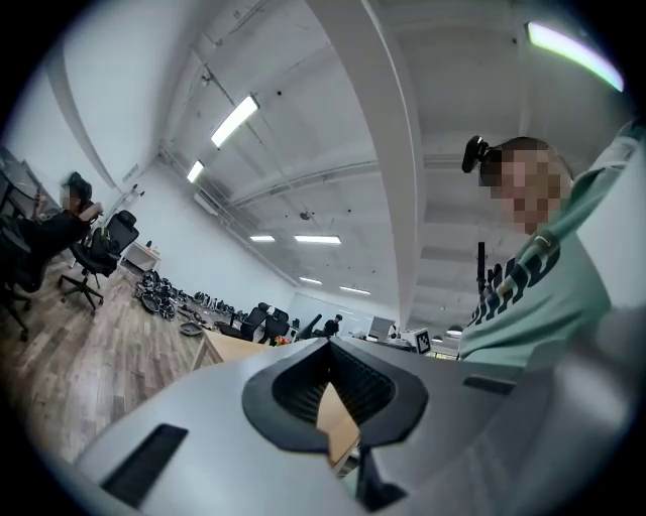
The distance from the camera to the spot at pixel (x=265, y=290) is 6.6 m.
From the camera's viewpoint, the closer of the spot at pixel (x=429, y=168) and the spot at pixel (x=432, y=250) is the spot at pixel (x=429, y=168).
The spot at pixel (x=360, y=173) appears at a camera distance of 2.2 m.
